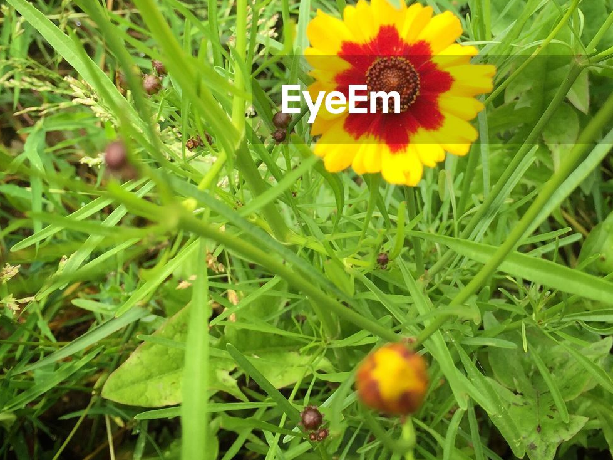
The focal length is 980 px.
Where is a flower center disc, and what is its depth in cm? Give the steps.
Position in the image: (394, 79)
Opposite edges: (372, 64), (418, 95)
Size in the image = √((418 − 372)² + (95 − 64)²) = 55 px
True size ≈ 1.1 cm
Distance from the camera = focal length × true size / size in the image = 980 × 1.1 / 55 = 19.6 cm
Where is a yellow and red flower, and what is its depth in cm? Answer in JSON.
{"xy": [400, 70], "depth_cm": 20.3}
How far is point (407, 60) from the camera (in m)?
0.202
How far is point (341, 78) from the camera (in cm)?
19.7
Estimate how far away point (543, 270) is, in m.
0.165
